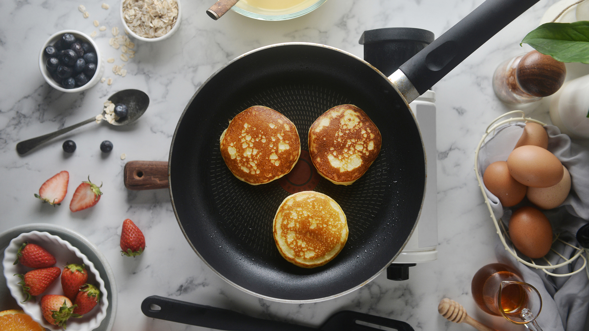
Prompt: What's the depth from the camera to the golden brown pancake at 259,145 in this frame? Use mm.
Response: about 383 mm

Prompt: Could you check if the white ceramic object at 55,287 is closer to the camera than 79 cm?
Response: yep

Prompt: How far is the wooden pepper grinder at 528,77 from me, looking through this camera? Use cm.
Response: about 37.7 cm

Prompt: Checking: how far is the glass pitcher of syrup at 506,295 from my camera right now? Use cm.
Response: about 39.2 cm

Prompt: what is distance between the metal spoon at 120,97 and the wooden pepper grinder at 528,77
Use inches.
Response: about 17.4 in

